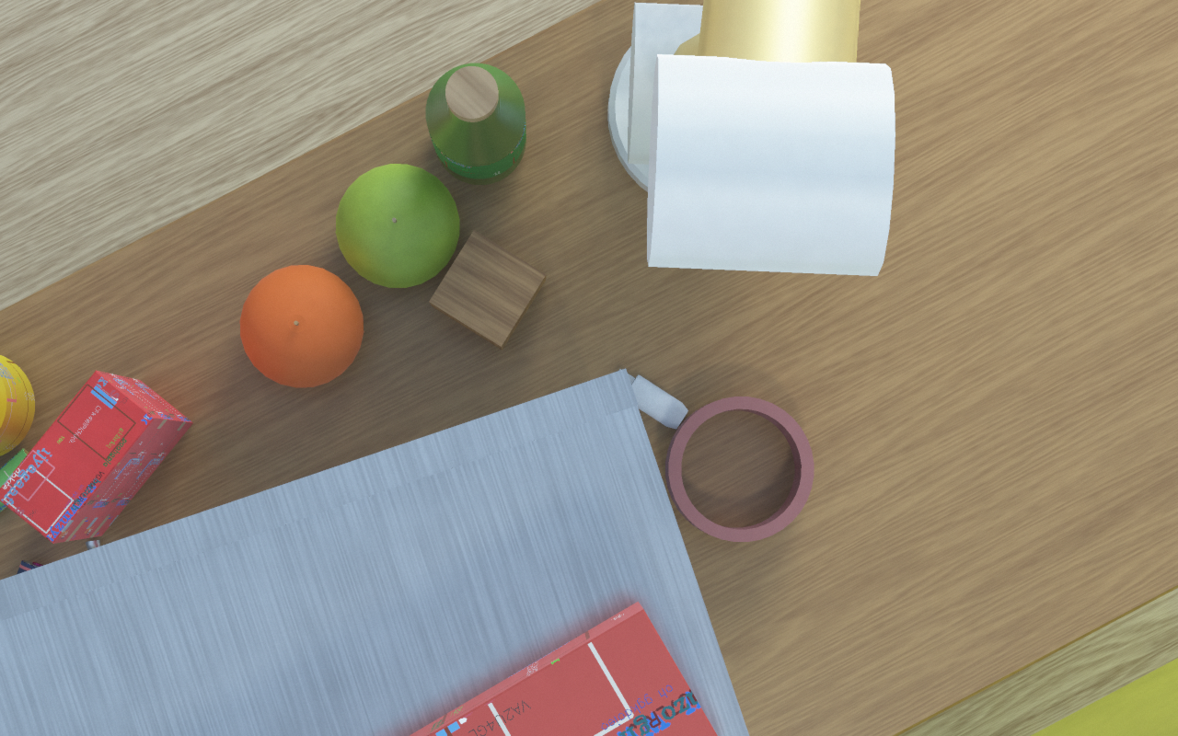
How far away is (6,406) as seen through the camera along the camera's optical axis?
1.737 metres

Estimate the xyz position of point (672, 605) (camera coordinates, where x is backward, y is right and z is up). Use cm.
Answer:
(-125.4, 3.7, -10.5)

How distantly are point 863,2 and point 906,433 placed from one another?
0.282 m

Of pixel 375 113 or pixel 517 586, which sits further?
pixel 375 113

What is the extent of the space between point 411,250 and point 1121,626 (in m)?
1.050

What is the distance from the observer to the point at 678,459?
1.798 m

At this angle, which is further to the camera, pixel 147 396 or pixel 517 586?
pixel 147 396

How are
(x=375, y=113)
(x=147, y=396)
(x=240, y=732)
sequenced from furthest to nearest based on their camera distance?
(x=375, y=113) > (x=147, y=396) > (x=240, y=732)

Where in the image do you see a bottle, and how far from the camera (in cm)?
(477, 123), 164.7 cm

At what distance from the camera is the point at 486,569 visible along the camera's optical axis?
1253mm

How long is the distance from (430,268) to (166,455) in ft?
0.702

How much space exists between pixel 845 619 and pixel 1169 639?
83.2cm

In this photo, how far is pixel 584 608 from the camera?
49.35 inches

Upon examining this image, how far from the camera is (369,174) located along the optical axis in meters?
1.796

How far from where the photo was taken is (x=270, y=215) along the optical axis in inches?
72.69

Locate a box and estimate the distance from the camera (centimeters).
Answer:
(94, 458), 165.4 centimeters

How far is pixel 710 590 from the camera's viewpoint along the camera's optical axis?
1843 mm

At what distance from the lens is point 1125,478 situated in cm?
185.0

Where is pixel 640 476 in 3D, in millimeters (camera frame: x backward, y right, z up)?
(-1256, 22, -48)
